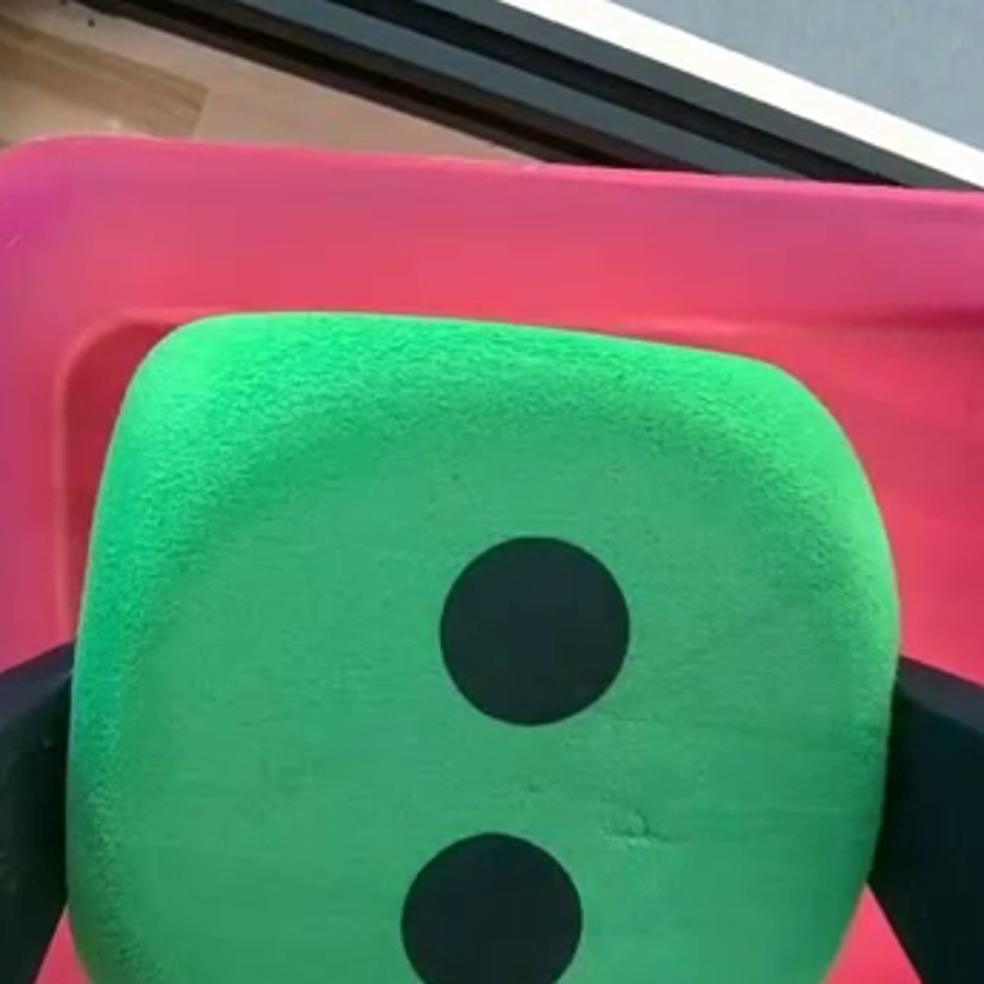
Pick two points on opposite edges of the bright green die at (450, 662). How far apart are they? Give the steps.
Real size ≈ 7.4 cm
Edges: (78, 662), (891, 662)
Size in the image = 891 − 78 = 813 px
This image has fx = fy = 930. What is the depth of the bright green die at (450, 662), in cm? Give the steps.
Depth = focal length × real size / size in the image = 930 × 7.4 / 813 = 8.5 cm
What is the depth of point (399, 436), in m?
0.079
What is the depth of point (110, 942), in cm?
8.2
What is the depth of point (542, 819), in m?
0.083
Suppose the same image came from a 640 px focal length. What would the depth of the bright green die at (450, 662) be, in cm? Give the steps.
Depth = focal length × real size / size in the image = 640 × 7.4 / 813 = 5.8 cm
